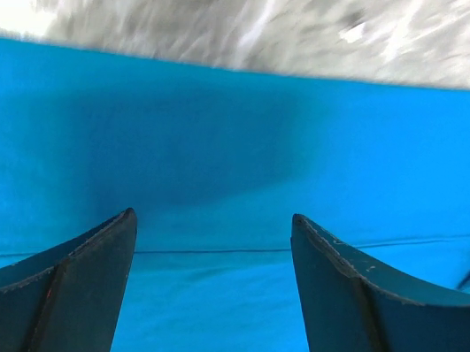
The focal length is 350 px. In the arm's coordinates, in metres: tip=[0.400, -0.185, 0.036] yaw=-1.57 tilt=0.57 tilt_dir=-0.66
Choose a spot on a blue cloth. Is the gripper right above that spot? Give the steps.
Blue cloth: pixel (63, 137)
Where the gripper would land: (198, 198)
Error right in the picture ≈ -0.054 m
Error up in the picture ≈ 0.036 m
Picture right, in the arm's axes = (cos(yaw), sin(yaw)) = (cos(-1.57), sin(-1.57)) = (0.001, -1.000)
Picture up, in the arm's axes = (-sin(yaw), cos(yaw)) = (1.000, 0.001)
Move = error right × picture right + error up × picture up = -0.054 × (0.001, -1.000) + 0.036 × (1.000, 0.001) = (0.036, 0.054) m
Target = tip + move = (0.400, -0.185) + (0.036, 0.054) = (0.436, -0.131) m
Length of the move = √(0.036² + 0.054²) = 0.065 m
Lined up (within 0.02 m)? 0.065 ≥ 0.02, so no
